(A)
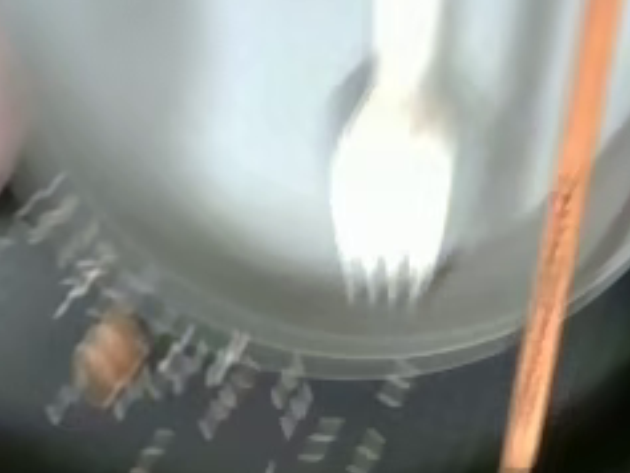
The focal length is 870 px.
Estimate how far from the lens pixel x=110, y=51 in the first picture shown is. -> 0.234 metres.
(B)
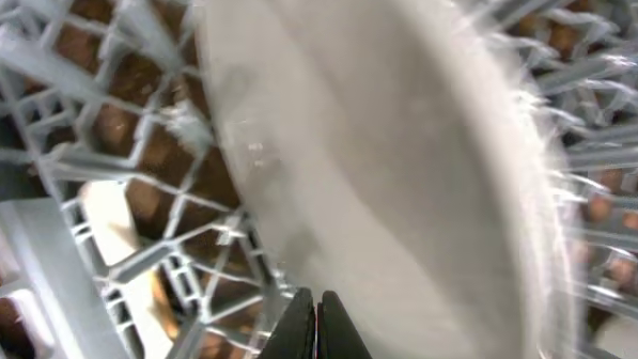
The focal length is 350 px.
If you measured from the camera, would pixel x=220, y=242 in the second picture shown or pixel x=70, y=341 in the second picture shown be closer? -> Pixel x=70, y=341 in the second picture shown.
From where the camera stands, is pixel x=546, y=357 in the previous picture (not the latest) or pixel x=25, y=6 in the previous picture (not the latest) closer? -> Pixel x=546, y=357 in the previous picture (not the latest).
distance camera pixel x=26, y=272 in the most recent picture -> 0.163 metres.
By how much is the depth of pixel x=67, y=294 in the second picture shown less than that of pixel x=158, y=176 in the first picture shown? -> 0.058 metres.
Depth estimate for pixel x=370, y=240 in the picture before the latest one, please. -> 0.224 metres.
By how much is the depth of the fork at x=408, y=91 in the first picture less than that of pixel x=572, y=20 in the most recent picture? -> 0.053 metres.
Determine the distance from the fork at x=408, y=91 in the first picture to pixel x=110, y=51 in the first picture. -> 0.082 metres.
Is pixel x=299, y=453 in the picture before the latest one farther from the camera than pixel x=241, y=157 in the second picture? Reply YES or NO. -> YES.
